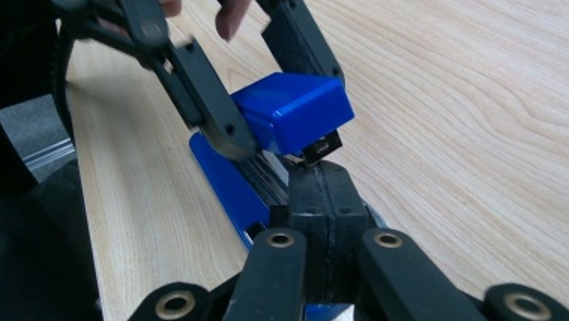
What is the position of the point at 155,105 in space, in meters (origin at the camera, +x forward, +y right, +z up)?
(0.253, -0.099, 0.042)

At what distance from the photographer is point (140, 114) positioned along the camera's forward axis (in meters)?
0.25

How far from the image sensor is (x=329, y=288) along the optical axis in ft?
0.24

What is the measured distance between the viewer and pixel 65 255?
210 mm

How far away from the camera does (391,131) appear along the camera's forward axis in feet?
0.65

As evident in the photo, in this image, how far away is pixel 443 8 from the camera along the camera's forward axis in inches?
11.30

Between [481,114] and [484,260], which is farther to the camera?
[481,114]

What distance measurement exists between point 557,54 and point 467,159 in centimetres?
12.4

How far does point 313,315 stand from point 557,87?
0.21m

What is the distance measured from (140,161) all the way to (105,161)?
0.084ft

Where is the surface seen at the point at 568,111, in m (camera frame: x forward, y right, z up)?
(0.188, 0.166, 0.029)

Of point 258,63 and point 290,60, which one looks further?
point 258,63

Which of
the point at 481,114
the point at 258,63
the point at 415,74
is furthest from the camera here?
the point at 258,63

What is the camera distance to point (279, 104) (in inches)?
3.50

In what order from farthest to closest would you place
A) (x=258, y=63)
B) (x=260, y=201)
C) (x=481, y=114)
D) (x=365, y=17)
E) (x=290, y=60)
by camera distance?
(x=365, y=17)
(x=258, y=63)
(x=481, y=114)
(x=260, y=201)
(x=290, y=60)

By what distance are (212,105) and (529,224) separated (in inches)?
5.88

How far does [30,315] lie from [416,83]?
0.26 metres

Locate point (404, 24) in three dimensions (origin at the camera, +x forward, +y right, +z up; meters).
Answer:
(0.278, 0.103, 0.116)

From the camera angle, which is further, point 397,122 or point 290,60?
point 397,122

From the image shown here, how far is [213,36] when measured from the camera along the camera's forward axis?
0.31 m

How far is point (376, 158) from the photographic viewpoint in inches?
7.31

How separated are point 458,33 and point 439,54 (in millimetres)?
34

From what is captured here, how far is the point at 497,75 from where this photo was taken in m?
0.22
